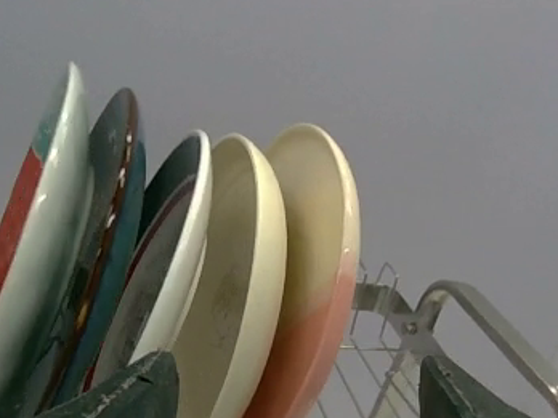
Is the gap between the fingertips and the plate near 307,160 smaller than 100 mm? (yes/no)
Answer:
no
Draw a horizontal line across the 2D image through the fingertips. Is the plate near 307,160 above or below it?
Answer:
above
